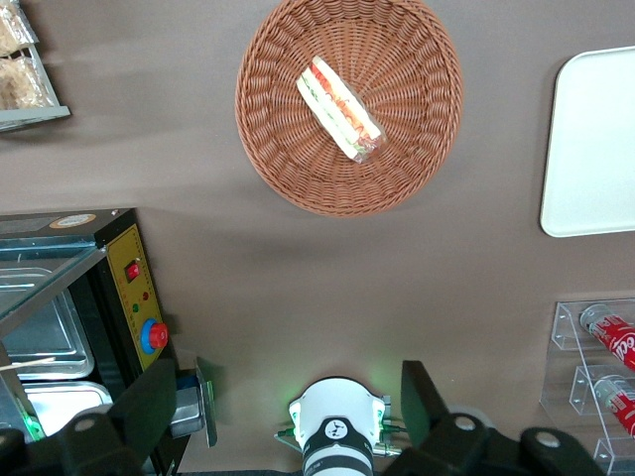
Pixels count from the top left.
[request] Are my fingertips within 0.75 m of the sandwich?
[reply] yes
[request] What's the forward offset of the reddish-brown wicker basket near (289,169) from the fingertips along the tool axis?
[reply] The along-axis distance from the fingertips to the reddish-brown wicker basket works out to 0.422 m.
[request] How big is the sideways gap from the hand to the reddish-brown wicker basket, and which way?
[reply] Laterally, the reddish-brown wicker basket lies away from the gripper tips by 0.031 m left.
[request] As the gripper's camera sees it, which way, up or down, to aim at the reddish-brown wicker basket?
[reply] Per the wrist feed, pointing the jaws at the reddish-brown wicker basket needs a move up.
